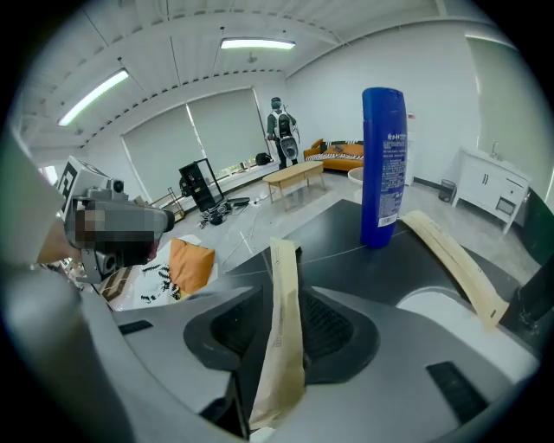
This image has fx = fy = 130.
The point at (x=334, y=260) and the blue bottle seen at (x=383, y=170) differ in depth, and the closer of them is the blue bottle seen at (x=383, y=170).
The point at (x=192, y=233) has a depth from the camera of 211 cm.
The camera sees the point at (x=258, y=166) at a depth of 364 cm.
